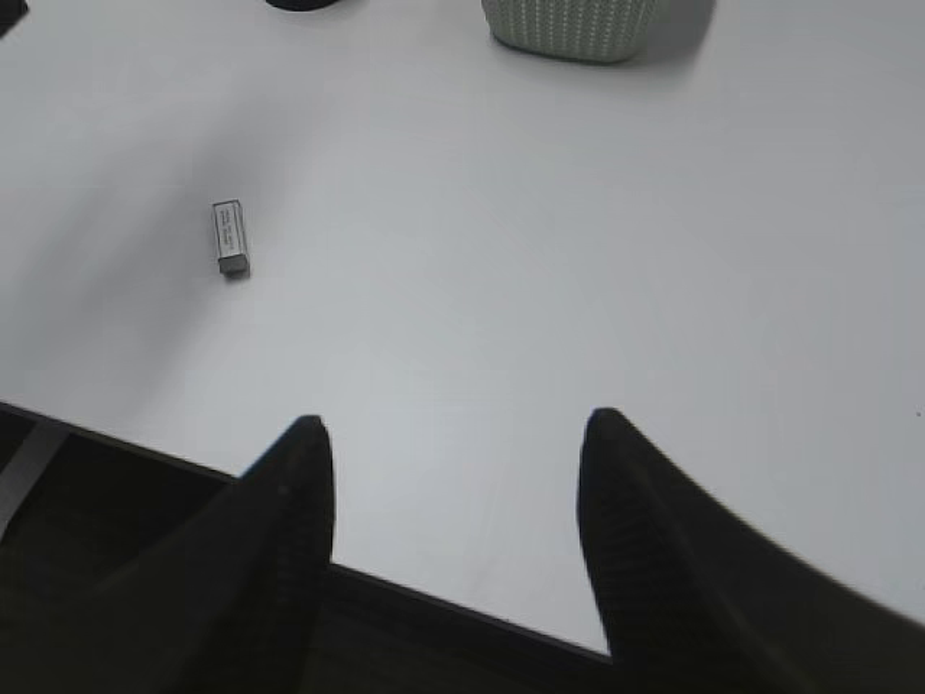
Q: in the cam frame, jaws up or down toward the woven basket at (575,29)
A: up
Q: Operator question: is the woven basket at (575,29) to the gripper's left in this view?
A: No.
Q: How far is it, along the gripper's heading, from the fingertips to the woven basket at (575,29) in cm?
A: 43.4
